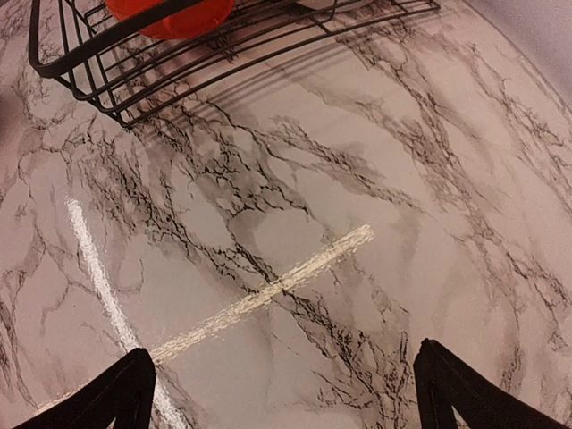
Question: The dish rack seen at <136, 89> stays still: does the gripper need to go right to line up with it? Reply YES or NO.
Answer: NO

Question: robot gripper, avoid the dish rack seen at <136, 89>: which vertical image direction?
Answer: down

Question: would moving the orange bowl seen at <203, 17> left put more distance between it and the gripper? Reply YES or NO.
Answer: YES

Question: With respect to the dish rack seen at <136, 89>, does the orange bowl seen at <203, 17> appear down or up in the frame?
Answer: up

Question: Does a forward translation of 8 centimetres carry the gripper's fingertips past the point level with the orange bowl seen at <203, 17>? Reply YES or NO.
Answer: NO

